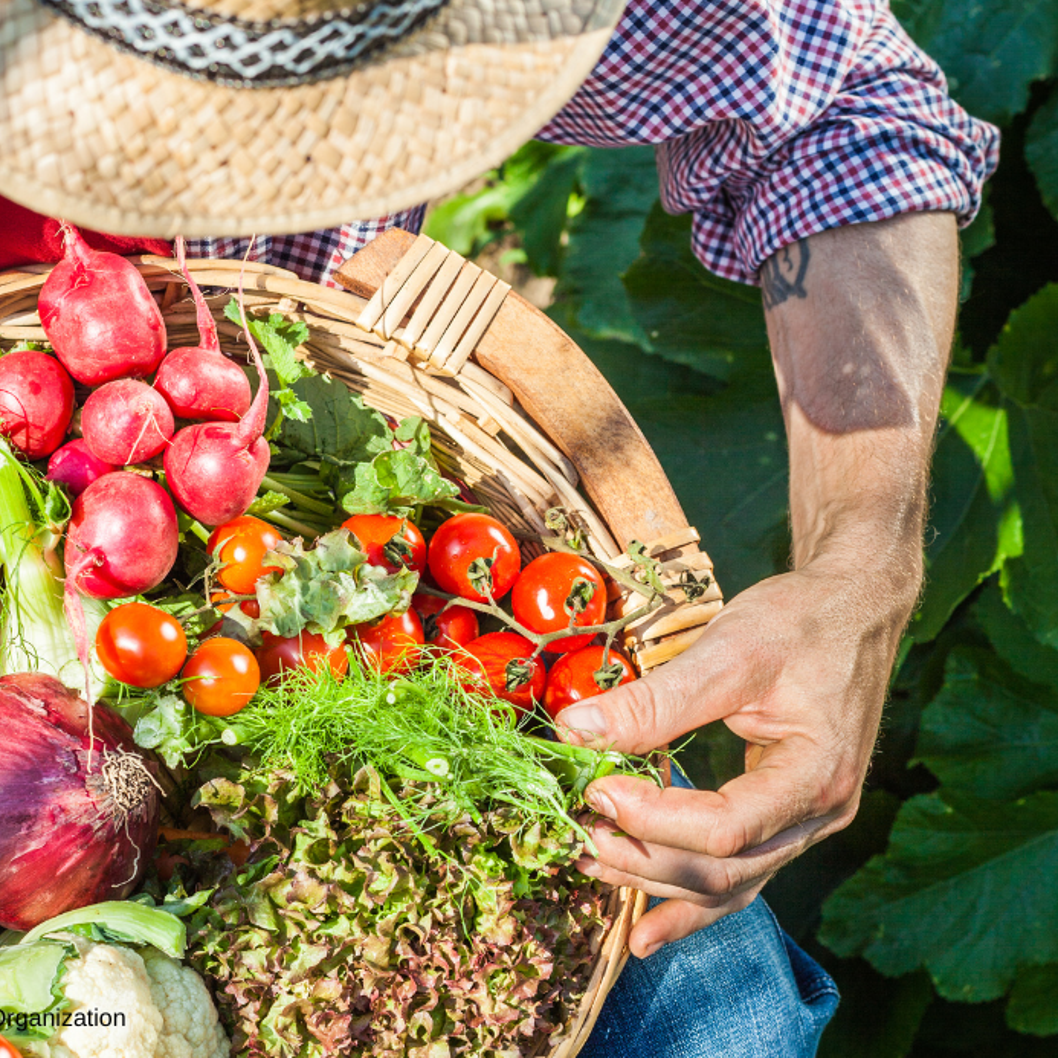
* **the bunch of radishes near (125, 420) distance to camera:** 537 mm
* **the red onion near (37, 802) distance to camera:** 484 mm
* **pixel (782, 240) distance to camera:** 623 mm
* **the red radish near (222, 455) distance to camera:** 529 mm
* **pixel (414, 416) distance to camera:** 581 mm
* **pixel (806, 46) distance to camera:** 595 mm
